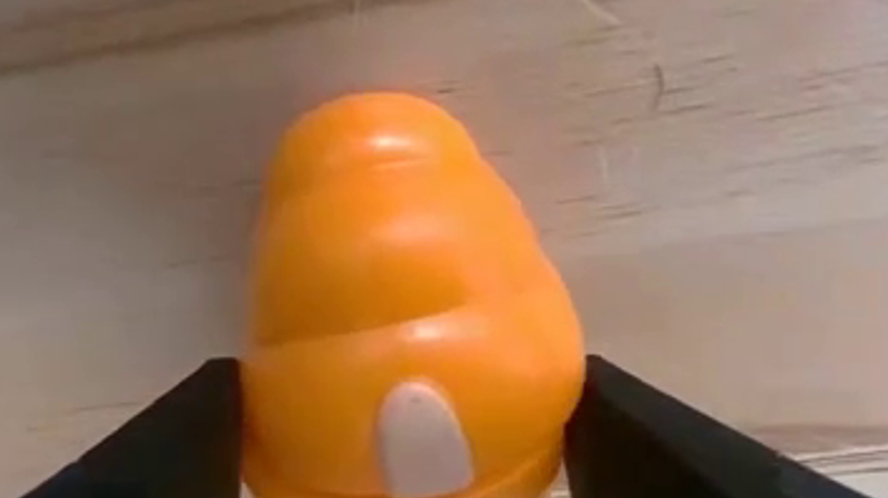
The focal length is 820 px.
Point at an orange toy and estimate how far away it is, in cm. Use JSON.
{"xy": [411, 363], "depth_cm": 8.7}
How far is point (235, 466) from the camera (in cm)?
9.4
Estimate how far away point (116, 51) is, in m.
0.097
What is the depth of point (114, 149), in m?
0.103
